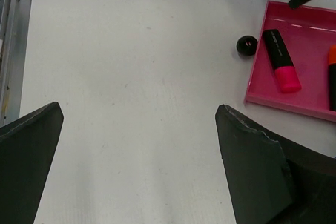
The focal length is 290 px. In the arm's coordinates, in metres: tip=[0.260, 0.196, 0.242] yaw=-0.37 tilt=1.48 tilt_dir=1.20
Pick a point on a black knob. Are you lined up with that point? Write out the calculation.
Black knob: pixel (247, 45)
Where the gripper would land if lowered straight down: (153, 201)
Error right in the picture: about 0.134 m
Error up in the picture: about 0.197 m
Picture right, in the arm's axes = (cos(yaw), sin(yaw)) = (cos(-0.37), sin(-0.37)) = (0.932, -0.362)
Picture up, in the arm's axes = (-sin(yaw), cos(yaw)) = (0.362, 0.932)
Move = error right * picture right + error up * picture up = 0.134 * (0.932, -0.362) + 0.197 * (0.362, 0.932) = (0.196, 0.135) m
Target = tip + move = (0.260, 0.196) + (0.196, 0.135) = (0.456, 0.331) m
Length of the move = sqrt(0.196^2 + 0.135^2) = 0.238 m
Lined up (within 0.02 m)? 0.238 >= 0.02, so no
